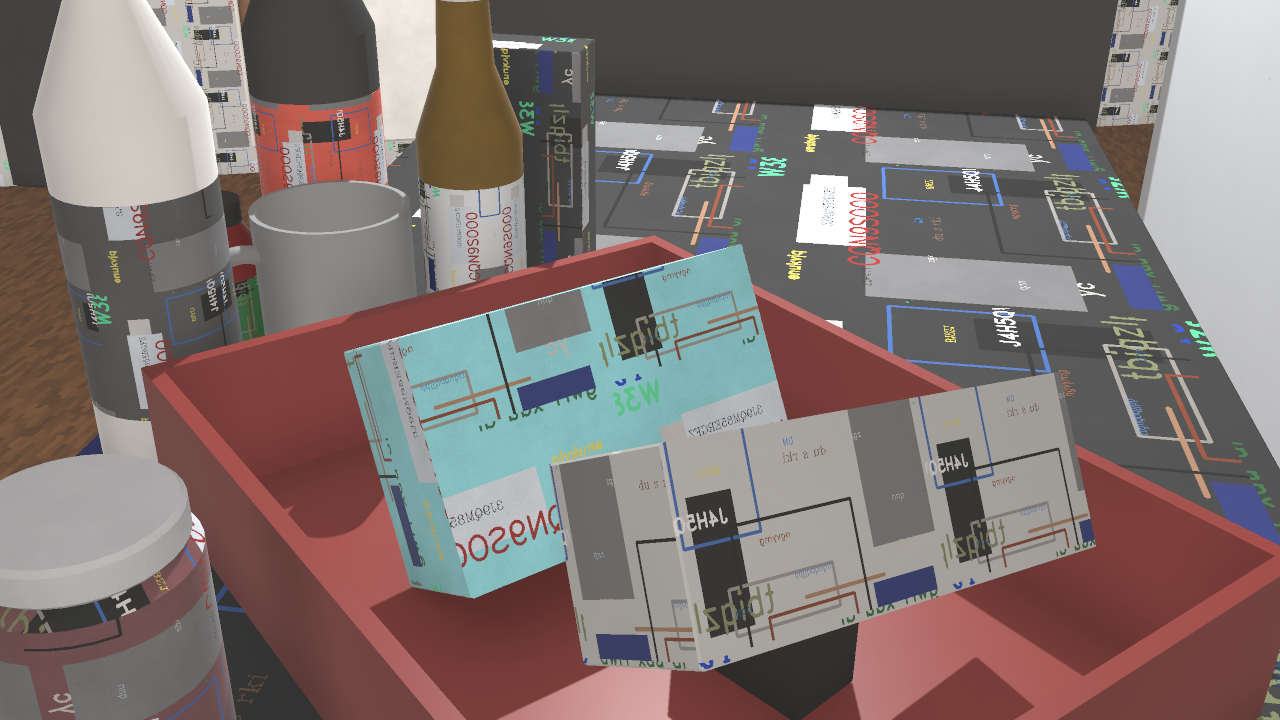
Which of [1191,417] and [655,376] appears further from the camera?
[1191,417]

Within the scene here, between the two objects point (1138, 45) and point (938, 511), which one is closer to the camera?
point (938, 511)

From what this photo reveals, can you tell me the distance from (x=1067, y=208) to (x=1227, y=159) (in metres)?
0.136

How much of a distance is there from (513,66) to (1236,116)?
2.012 ft

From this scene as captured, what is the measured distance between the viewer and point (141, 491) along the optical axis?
43.1 centimetres

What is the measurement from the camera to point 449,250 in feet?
2.370

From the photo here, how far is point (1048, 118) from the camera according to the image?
1.259 meters

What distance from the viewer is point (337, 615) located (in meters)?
0.444

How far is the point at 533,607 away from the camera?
0.555 metres

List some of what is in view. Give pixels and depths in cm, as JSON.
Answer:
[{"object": "box", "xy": [814, 522], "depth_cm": 40.8}]

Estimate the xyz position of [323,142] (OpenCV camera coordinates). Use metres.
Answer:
(-0.183, -0.126, 0.738)

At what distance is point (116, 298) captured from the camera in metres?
0.594

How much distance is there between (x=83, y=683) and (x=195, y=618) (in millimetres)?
40

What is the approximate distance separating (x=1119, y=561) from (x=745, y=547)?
0.219 metres

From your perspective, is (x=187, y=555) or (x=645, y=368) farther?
(x=645, y=368)

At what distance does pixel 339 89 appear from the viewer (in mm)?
730

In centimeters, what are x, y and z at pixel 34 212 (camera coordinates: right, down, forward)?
(-165.7, -40.4, 349.4)

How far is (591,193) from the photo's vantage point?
0.792 meters
